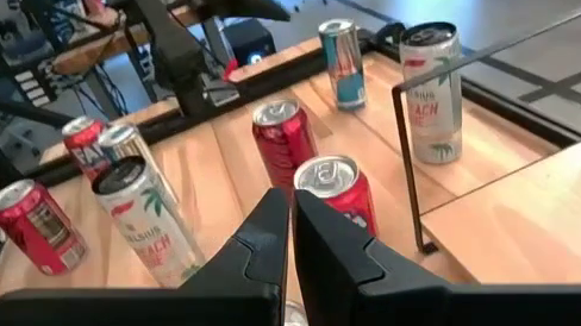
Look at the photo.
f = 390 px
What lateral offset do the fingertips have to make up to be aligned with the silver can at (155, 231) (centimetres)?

Left by 11.2 cm.

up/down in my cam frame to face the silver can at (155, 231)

Down.

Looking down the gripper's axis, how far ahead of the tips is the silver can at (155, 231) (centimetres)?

21.9 cm.

